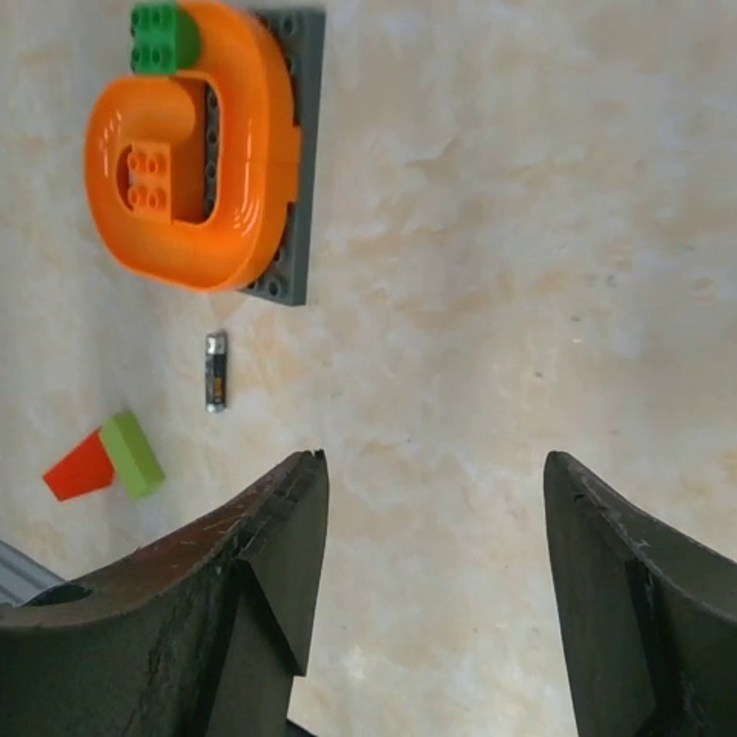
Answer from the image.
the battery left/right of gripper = Left
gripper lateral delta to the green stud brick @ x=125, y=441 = 19.4 centimeters to the left
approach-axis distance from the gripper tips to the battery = 15.7 centimeters
